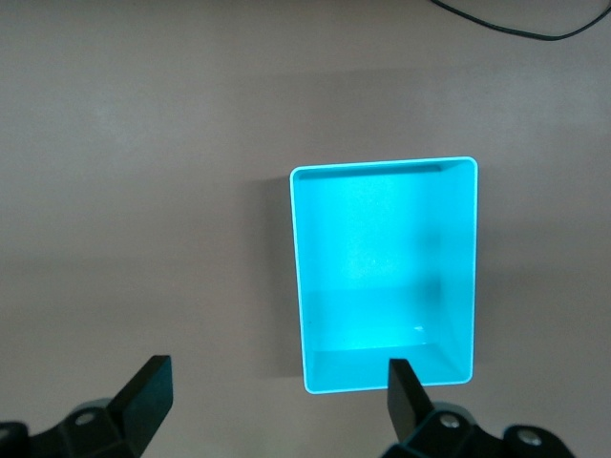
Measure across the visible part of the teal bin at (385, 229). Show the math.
Actual span ≈ 26.4 cm
Edges: (298, 280), (475, 270)
Apparent span = √((475 - 298)² + (280 - 270)²) = 177 px
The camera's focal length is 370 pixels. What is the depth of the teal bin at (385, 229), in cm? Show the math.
Depth = focal length × actual span / apparent span = 370 × 26.4 / 177 = 55.2 cm
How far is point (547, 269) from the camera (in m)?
0.606
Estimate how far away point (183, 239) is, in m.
0.586
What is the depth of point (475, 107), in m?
0.560
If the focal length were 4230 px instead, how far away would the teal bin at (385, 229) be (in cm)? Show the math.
Depth = focal length × actual span / apparent span = 4230 × 26.4 / 177 = 630.9 cm
